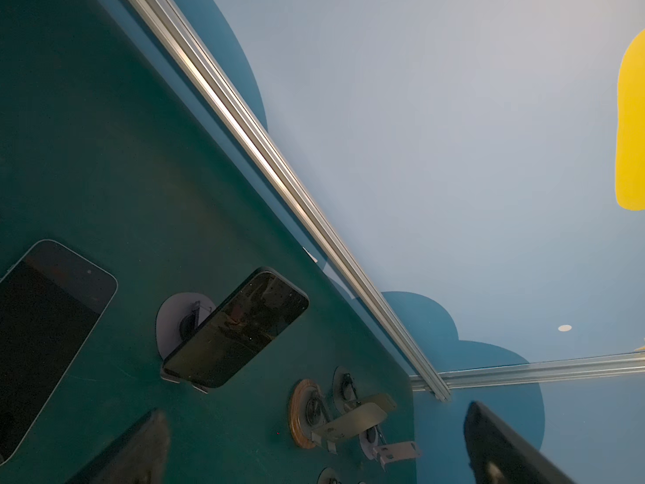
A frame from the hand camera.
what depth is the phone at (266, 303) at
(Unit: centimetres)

28 centimetres

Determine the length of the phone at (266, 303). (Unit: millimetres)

142 millimetres

